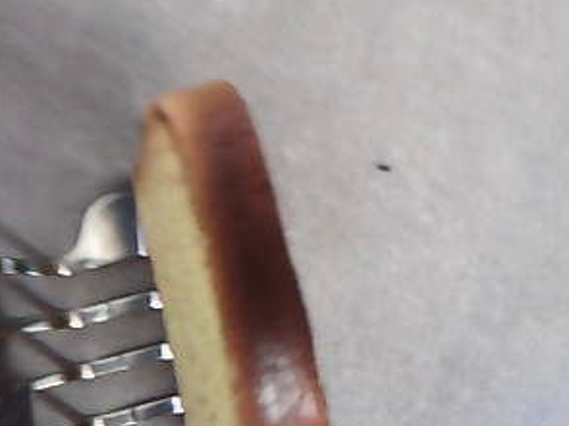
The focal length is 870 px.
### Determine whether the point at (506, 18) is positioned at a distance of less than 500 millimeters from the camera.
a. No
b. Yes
b

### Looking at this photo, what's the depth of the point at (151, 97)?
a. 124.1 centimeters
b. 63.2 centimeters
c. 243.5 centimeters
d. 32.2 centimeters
d

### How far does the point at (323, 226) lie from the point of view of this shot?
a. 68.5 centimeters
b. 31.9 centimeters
b

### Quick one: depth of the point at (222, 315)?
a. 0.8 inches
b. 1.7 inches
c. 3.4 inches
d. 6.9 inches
d

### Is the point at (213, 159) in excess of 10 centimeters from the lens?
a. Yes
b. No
a

